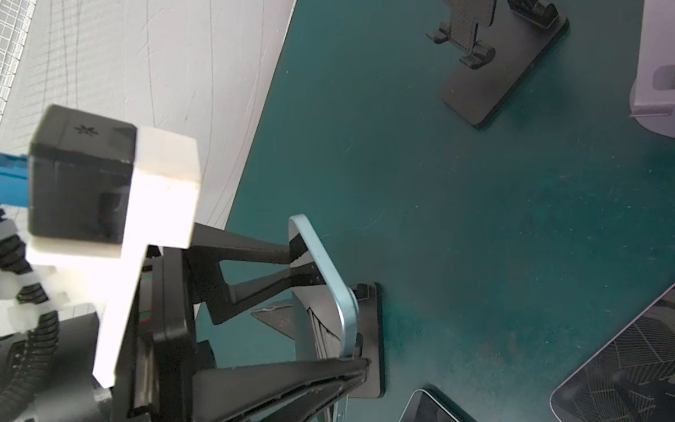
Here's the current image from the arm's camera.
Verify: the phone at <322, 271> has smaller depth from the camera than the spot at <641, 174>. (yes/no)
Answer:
Yes
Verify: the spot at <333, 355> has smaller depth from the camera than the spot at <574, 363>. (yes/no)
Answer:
Yes
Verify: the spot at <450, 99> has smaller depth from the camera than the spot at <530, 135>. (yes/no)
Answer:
No
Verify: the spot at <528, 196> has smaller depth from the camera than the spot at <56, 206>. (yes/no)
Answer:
No
